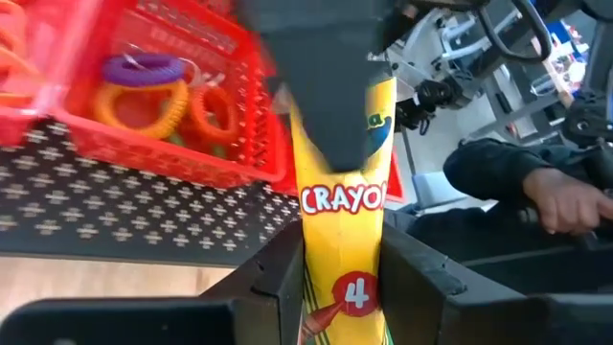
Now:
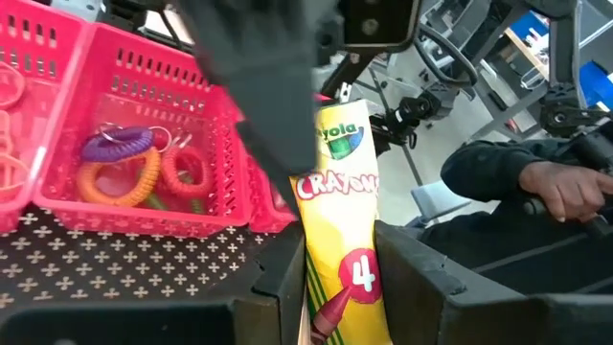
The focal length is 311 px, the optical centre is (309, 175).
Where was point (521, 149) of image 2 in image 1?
[531, 152]
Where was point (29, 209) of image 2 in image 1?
[37, 125]
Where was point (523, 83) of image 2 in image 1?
[533, 89]
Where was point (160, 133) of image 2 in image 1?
[187, 66]
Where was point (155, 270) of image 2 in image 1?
[170, 216]
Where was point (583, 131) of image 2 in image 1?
[601, 145]
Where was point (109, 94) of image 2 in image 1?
[133, 12]
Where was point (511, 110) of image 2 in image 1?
[515, 114]
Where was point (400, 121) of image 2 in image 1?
[417, 104]
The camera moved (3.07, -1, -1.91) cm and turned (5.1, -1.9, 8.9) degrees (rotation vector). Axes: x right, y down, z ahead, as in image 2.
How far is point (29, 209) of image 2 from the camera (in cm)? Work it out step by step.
In image 1: (37, 125)
Lens distortion: small
Corrected for the turn = (37, 125) rotated by (-5.1, 1.9, -8.9) degrees = (54, 194)
Shift in x = 54 - 29 = 25 px
Pixels from centre = 54 - 309 = -255 px
Depth = (focal length * move right - pixels from centre * move ahead) / shift = (311 * 3.07 - (-255) * (-1.91)) / 25 = (954.77 - 487.05) / 25 = 467.72 / 25 = 18.7 cm
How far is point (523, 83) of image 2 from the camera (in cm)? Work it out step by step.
In image 1: (533, 89)
Lens distortion: small
Corrected for the turn = (533, 89) rotated by (-5.1, 1.9, -8.9) degrees = (529, 82)
Shift in x = 529 - 523 = 6 px, too small to triangulate
Depth: about 268.1 cm
